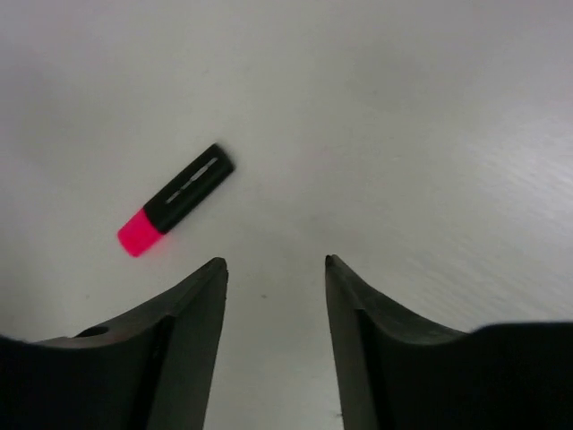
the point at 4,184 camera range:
32.7 centimeters
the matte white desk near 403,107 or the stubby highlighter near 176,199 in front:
the matte white desk
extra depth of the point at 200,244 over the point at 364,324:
17.6 centimeters
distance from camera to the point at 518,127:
18.5 centimeters
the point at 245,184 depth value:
24.0 centimeters
